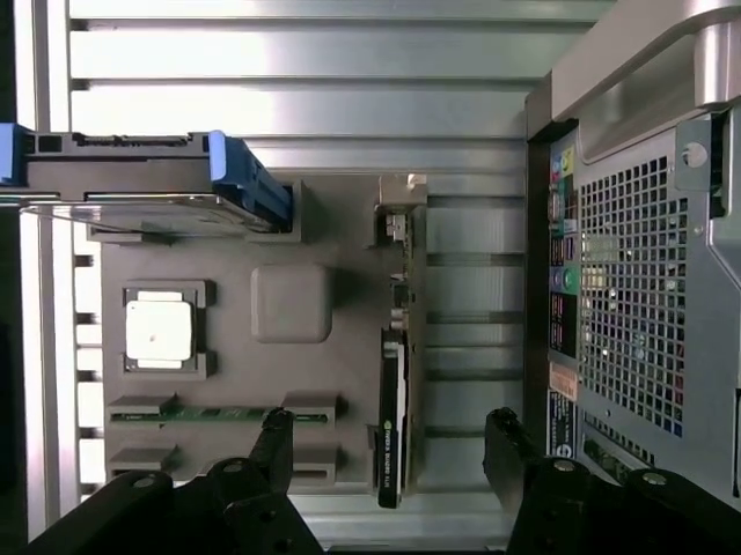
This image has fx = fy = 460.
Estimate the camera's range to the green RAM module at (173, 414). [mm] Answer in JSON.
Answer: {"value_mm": 286}
